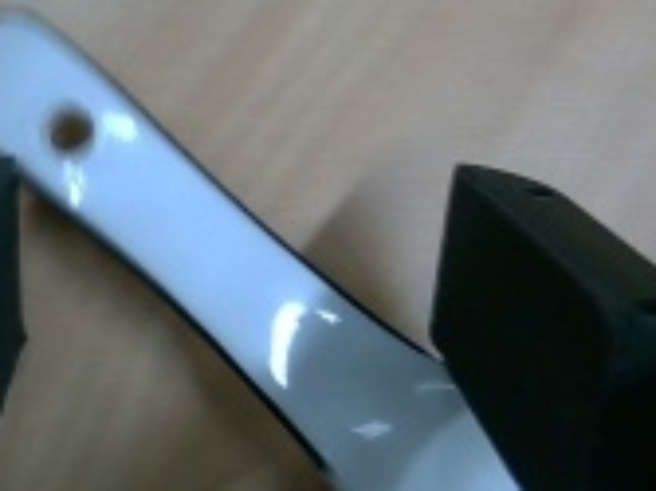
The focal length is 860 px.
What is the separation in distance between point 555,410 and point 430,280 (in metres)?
0.04

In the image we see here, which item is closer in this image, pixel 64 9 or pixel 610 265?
pixel 610 265

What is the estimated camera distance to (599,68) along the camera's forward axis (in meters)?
0.13

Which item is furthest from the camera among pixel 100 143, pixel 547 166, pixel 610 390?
pixel 547 166

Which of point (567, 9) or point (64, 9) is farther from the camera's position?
point (567, 9)

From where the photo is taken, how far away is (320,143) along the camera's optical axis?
0.384 feet

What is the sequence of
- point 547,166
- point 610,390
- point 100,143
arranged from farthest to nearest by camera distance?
point 547,166, point 100,143, point 610,390

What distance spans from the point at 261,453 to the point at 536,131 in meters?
0.06

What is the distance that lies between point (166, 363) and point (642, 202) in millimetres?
71

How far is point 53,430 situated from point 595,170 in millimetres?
82

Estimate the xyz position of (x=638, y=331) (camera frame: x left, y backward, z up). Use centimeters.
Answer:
(-2.4, -7.3, -0.7)

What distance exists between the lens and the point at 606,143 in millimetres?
130

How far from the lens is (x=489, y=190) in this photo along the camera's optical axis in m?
0.09

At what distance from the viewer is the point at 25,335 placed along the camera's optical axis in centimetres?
10.2

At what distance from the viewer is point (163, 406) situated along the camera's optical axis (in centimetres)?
10.6

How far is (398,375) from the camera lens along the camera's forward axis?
0.314 ft

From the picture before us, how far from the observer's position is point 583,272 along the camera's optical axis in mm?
78

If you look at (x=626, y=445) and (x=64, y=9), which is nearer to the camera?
(x=626, y=445)

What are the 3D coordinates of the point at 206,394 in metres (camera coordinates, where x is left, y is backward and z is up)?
(0.016, -0.108, -0.019)

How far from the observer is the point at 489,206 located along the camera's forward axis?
9.0cm

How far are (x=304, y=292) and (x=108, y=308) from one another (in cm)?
2.5

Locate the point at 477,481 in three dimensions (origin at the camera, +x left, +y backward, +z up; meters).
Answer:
(-0.015, -0.097, -0.025)
